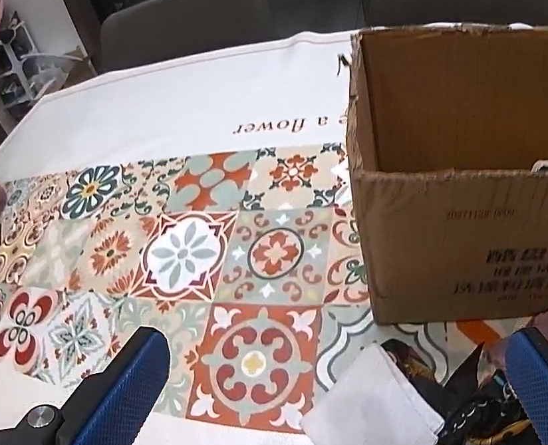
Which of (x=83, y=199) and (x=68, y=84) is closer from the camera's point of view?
(x=83, y=199)

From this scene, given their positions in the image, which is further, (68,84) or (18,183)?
(68,84)

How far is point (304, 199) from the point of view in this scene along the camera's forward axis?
386 mm

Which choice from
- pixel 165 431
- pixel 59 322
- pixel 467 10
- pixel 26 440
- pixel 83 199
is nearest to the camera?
pixel 26 440

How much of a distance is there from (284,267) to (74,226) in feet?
0.94

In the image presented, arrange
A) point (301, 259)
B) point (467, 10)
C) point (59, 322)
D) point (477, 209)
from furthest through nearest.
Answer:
point (467, 10) > point (59, 322) > point (301, 259) > point (477, 209)

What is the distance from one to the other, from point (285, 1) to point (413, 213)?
3.20 m

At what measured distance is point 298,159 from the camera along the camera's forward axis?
42.8 centimetres

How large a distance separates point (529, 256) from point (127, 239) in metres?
0.37

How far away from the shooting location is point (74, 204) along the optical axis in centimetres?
49.5

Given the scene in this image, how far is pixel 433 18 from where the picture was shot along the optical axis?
59.1 centimetres

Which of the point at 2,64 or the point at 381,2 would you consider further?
the point at 2,64

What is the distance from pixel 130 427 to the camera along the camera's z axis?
0.09 metres

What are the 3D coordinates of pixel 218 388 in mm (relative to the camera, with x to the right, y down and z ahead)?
(-44, 122, 286)

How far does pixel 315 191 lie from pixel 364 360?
0.630 ft

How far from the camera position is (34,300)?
0.40 metres

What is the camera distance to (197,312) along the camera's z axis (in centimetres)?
33.5

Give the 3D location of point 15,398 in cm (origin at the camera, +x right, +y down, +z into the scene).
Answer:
(-26.6, 17.2, 32.3)

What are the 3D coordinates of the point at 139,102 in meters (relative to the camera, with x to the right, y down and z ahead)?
(-0.227, -0.194, 0.635)

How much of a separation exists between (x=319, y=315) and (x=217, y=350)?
85 mm

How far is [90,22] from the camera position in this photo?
1.62 m

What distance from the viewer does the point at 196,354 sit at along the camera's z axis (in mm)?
310

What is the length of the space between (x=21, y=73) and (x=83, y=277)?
5.752 feet
